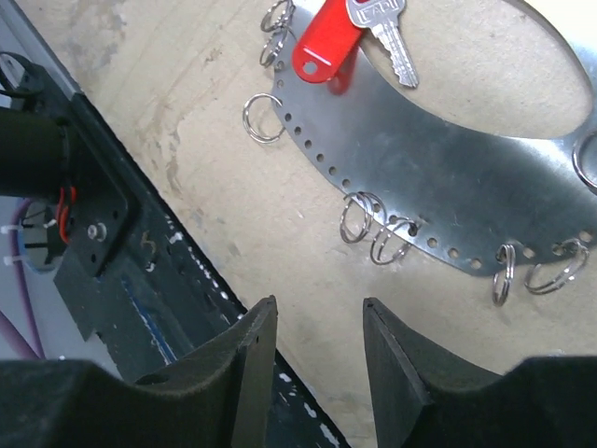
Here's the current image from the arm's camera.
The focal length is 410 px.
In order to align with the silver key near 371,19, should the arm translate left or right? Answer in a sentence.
From the hand's current position, the silver key near 371,19 is to the right.
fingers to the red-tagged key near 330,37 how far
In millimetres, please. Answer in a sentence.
The red-tagged key near 330,37 is located 126 millimetres from the end effector's fingertips.
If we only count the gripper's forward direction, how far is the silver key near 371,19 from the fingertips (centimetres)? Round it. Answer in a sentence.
The forward distance from the fingertips along the gripper's axis to the silver key near 371,19 is 11 centimetres.
